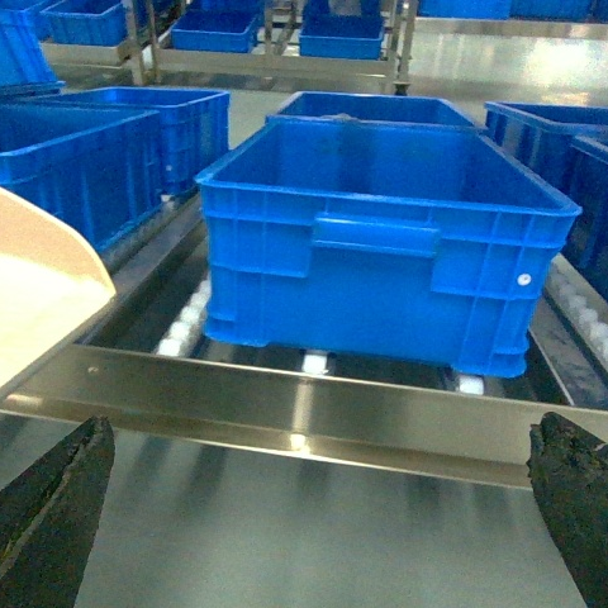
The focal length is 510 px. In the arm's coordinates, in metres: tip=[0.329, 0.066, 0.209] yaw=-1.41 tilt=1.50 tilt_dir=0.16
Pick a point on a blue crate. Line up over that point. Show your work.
Blue crate: pixel (381, 233)
Going straight down, the gripper lands: below the picture
Error right in the picture: about 0.080 m
Error up in the picture: about 0.311 m
Picture right, in the arm's axes = (cos(yaw), sin(yaw)) = (cos(-1.41), sin(-1.41)) = (0.160, -0.987)
Picture up, in the arm's axes = (-sin(yaw), cos(yaw)) = (0.987, 0.160)
Move = error right * picture right + error up * picture up = 0.080 * (0.160, -0.987) + 0.311 * (0.987, 0.160) = (0.320, -0.029) m
New position = tip + move = (0.329, 0.066) + (0.320, -0.029) = (0.649, 0.037) m
Distance to move = sqrt(0.320^2 + (-0.029)^2) = 0.321 m
Lined up before moving (within 0.02 m)? 0.321 >= 0.02, so no
